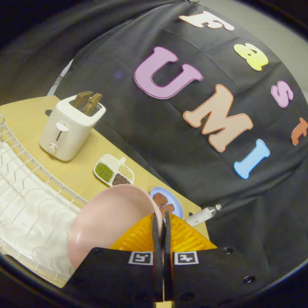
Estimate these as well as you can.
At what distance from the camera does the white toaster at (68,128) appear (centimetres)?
33
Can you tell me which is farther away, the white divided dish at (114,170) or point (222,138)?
point (222,138)
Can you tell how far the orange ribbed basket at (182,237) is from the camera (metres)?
0.09
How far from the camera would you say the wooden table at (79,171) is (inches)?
17
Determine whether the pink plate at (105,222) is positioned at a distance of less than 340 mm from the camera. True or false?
True
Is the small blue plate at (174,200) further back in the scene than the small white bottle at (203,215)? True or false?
True
